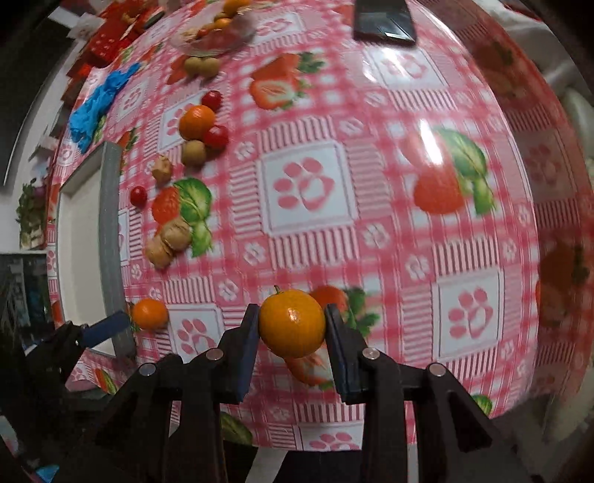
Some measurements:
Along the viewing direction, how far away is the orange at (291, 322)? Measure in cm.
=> That's 9.4 centimetres.
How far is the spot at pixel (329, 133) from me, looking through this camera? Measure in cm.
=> Estimated at 17.7 centimetres.
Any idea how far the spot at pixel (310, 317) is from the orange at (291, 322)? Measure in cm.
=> I get 0.8 centimetres.
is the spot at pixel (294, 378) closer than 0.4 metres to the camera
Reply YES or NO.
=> YES
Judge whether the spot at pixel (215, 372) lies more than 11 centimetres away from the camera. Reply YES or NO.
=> NO
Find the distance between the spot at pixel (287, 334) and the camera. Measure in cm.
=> Depth: 9.2 centimetres.
